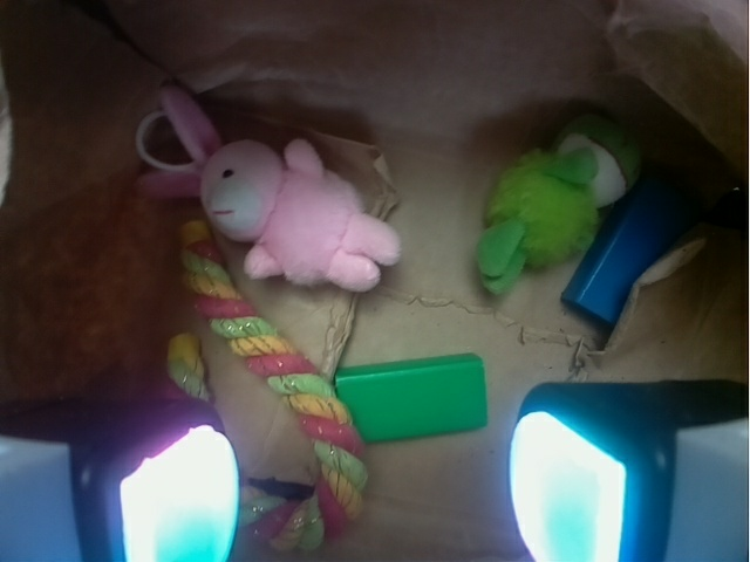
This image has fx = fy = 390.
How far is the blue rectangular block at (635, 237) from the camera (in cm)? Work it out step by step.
True size ≈ 6.8 cm
Edges: (576, 309), (676, 188)
Size in pixels = √((676 − 576)² + (309 − 188)²) = 157 px
Depth = focal length × true size / size in pixels = 390 × 6.8 / 157 = 16.9 cm
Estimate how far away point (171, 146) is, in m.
0.154
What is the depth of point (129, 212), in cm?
16.2
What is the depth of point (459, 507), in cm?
17.1
